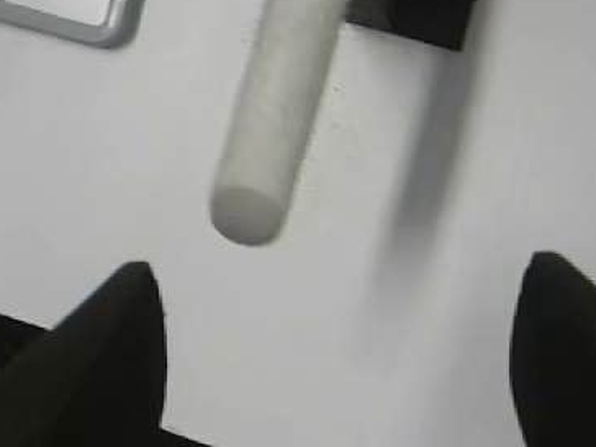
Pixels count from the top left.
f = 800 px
Operator: The handle at (285, 79): left or right of the hand? Answer in a sentence.
Robot: Horizontally, the handle at (285, 79) is offset from the gripper to the left.
Operator: Determine the axial distance between the fingertips and the handle at (285, 79). Report lengths in inches. Round it. Answer in a sentence.
Robot: Counting only the direction the gripper points, the handle at (285, 79) is ahead of the jaw tips by 3in.
Operator: need the TCP aimed at the handle at (285, 79), camera frame up or down? Answer in a sentence.
Robot: In the wrist camera frame, the gripper points at the handle at (285, 79) by going up.
